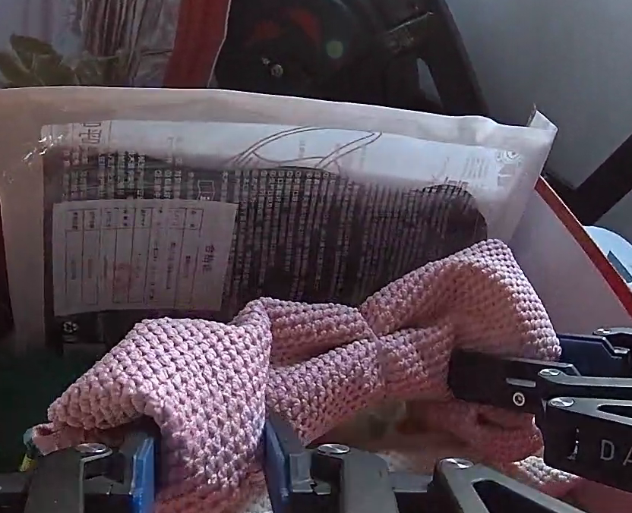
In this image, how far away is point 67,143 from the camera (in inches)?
7.22

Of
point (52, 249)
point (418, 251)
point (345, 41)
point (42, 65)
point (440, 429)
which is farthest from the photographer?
point (345, 41)

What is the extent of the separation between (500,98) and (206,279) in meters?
1.069

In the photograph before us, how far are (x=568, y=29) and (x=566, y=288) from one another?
916 mm

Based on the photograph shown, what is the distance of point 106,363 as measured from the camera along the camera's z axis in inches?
5.49

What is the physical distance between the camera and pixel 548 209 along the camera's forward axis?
307 mm

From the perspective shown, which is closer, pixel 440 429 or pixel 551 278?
pixel 440 429

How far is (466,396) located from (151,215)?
0.143m

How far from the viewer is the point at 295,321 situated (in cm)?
19.4

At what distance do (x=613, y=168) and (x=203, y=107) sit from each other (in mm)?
804

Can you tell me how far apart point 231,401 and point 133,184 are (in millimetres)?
101

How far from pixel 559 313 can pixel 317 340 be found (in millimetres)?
161

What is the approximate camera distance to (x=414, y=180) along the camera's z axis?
259 millimetres

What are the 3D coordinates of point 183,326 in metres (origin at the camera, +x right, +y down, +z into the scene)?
(-0.037, 0.019, 0.154)

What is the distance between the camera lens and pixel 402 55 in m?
0.944

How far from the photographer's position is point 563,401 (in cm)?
16.5

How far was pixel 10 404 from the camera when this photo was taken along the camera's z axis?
18.6cm

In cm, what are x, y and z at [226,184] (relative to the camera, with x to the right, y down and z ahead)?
(-3.5, -2.9, 22.1)

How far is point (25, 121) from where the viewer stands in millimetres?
172

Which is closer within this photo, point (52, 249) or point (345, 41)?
point (52, 249)

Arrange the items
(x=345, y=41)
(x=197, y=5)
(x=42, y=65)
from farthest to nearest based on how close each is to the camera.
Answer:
(x=345, y=41), (x=197, y=5), (x=42, y=65)

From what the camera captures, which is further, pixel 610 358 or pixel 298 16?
pixel 298 16

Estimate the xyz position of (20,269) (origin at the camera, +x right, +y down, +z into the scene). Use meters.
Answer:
(-0.112, 0.004, 0.195)
